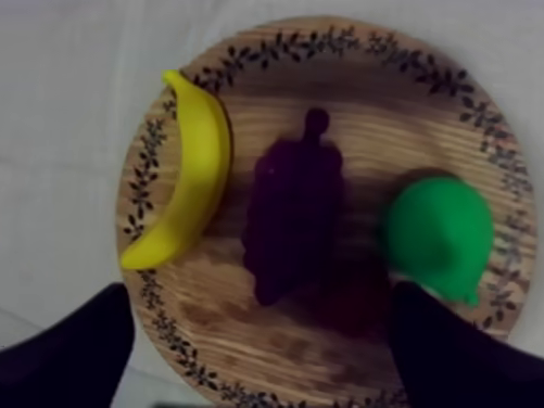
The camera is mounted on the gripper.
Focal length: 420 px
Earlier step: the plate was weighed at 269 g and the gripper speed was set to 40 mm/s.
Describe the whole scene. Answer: A round wooden plate with a dark leafy pattern around its rim sits on a pale surface. On it are a yellow banana, a dark purple bunch of grapes, a rounded green item and a dim dark red item. Two dark gripper fingers reach in from the lower corners.
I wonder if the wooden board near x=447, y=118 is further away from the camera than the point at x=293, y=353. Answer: no
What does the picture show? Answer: It shows toy-like fruit on a round wooden plate, seen from above with dark gripper fingers at the bottom edge.
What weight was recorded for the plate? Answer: The plate's recorded weight was 269 g.
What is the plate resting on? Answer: The plate is on a pale, whitish cloth-like surface.
